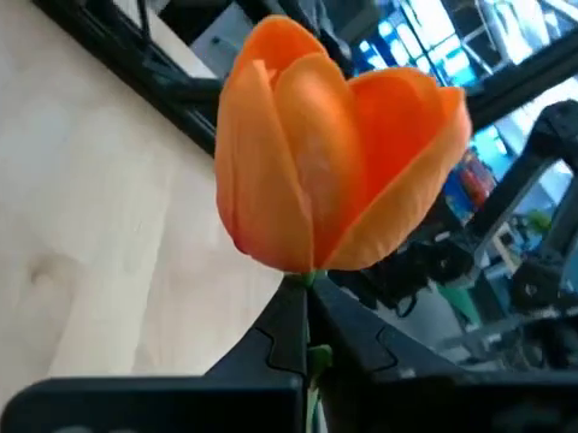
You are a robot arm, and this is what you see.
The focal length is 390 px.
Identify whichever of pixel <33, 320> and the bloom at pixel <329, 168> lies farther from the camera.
Pixel <33, 320> is further away.

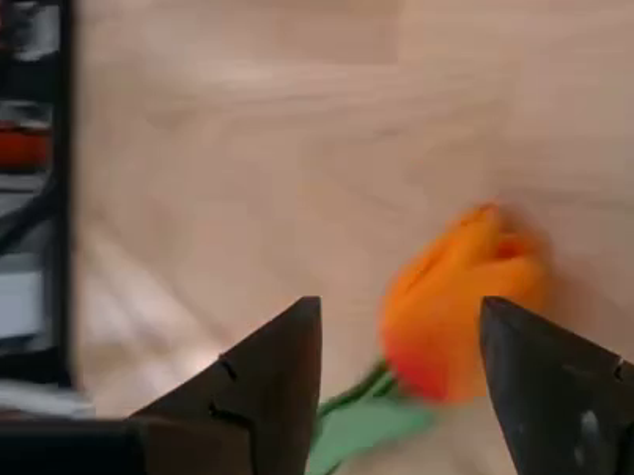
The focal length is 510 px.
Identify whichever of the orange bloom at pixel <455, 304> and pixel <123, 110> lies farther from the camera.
Pixel <123, 110> is further away.

